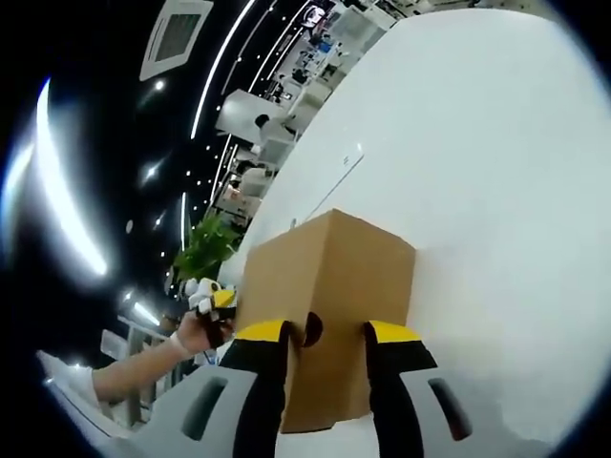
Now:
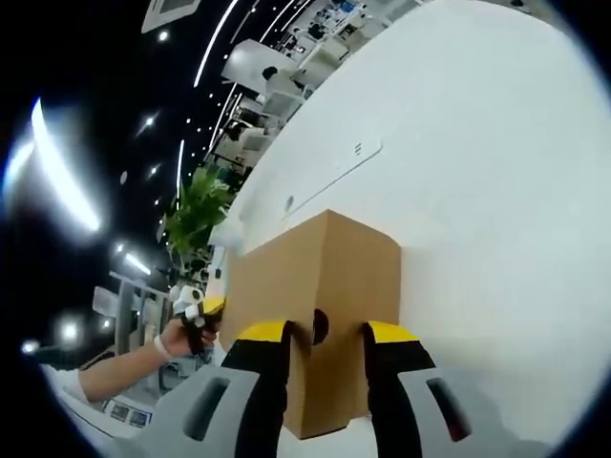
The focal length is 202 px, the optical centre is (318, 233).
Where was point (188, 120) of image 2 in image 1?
[188, 173]
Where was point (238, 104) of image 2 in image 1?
[234, 156]
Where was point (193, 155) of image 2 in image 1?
[195, 208]
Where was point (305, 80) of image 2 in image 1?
[295, 125]
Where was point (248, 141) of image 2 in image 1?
[248, 188]
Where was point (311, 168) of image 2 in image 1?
[309, 190]
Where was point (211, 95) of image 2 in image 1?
[208, 148]
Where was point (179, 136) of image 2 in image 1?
[181, 189]
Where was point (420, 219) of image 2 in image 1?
[402, 190]
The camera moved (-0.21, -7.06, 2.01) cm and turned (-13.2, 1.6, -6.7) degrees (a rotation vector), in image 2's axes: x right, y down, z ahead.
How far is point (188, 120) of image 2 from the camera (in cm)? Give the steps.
In image 1: (188, 173)
Lens distortion: too large to triangulate
Depth by eye ≈ 378.0 cm
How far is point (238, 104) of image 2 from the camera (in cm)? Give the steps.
In image 1: (234, 156)
Lens distortion: too large to triangulate
Depth by eye ≈ 458.2 cm
